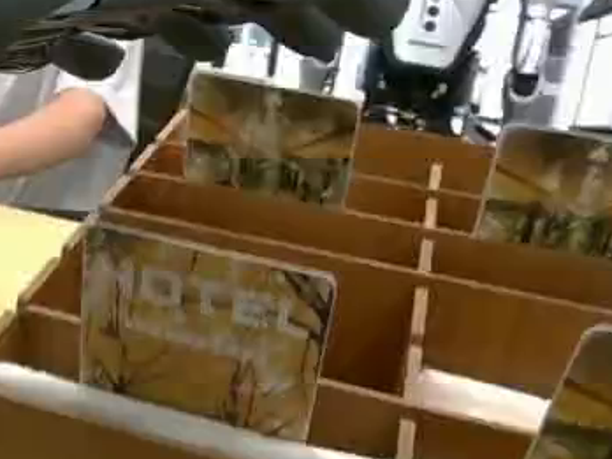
**Question:** How far back from the lens is the point at (155, 354)?
**Answer:** 14.1 centimetres.

**Question:** camera to the point at (591, 247) distance pls
**Answer:** 19.9 centimetres.

**Question:** How far does the point at (380, 349) lie from the point of view of this shot?
**Answer:** 18.9 centimetres.

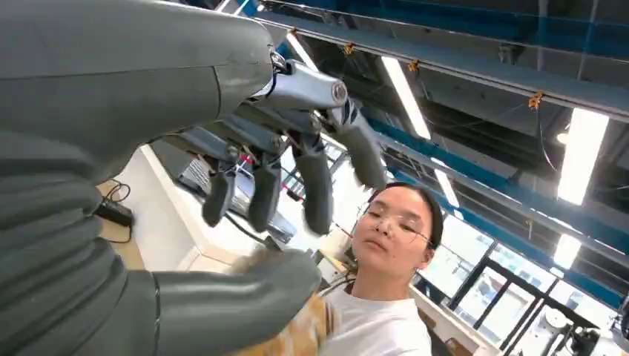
**Question:** How far back from the lens is the point at (576, 99)?
**Answer:** 205.9 centimetres.

**Question:** camera to the point at (551, 44) distance pls
**Answer:** 202.4 centimetres.

